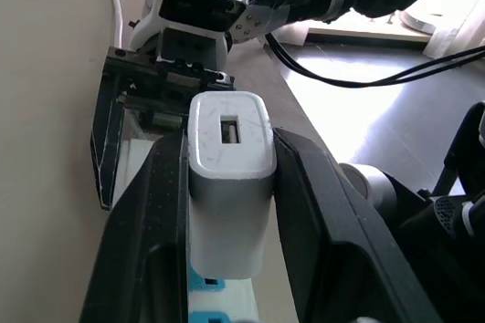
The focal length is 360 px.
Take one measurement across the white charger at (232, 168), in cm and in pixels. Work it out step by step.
True span ≈ 5.7 cm
Edges: (232, 91), (232, 278)
Span in pixels = 278 - 91 = 187 px
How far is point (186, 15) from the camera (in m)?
0.190
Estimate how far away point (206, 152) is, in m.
0.091
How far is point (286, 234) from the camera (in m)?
0.081
